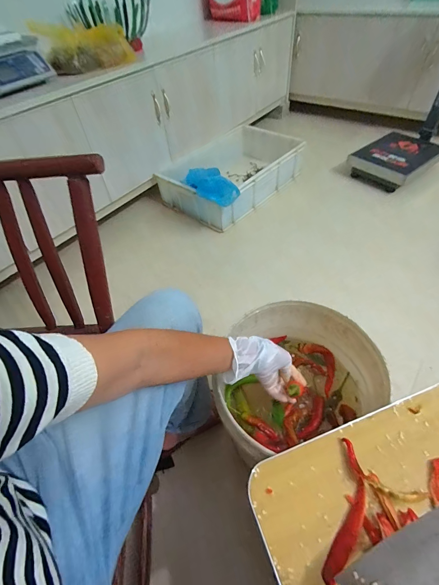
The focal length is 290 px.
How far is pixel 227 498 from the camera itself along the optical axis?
0.699 meters

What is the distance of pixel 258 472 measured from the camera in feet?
1.347

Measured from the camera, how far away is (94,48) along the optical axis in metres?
1.118

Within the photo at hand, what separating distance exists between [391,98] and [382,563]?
2.245 m

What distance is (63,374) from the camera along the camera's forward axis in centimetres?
24.5

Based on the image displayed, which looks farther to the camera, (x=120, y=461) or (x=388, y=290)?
(x=388, y=290)

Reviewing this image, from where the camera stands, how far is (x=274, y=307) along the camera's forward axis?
2.077ft

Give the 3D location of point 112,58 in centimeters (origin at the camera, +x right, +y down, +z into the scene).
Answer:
(-42.1, -91.7, 113.0)

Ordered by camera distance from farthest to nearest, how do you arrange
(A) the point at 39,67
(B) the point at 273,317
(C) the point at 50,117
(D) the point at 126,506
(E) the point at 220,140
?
(E) the point at 220,140, (A) the point at 39,67, (C) the point at 50,117, (B) the point at 273,317, (D) the point at 126,506

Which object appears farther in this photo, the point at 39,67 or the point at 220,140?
the point at 220,140

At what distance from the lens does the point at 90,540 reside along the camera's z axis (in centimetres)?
34.0

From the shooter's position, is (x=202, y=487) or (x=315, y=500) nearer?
(x=315, y=500)

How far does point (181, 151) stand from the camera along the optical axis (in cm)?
146.9

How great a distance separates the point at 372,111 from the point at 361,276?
4.603 ft

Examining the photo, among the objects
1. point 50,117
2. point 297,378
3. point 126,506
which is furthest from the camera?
point 50,117

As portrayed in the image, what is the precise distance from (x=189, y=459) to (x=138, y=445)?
421 millimetres

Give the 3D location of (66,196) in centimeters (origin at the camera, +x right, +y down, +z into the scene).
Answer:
(-79.2, -49.6, 149.3)

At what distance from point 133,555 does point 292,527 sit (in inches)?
15.98

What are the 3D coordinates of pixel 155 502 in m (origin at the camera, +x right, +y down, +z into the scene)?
(-0.156, 0.514, 0.704)

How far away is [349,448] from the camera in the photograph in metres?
0.414

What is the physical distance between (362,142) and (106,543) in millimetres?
2468

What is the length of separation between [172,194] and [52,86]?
22.54 inches

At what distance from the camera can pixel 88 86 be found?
1049 mm
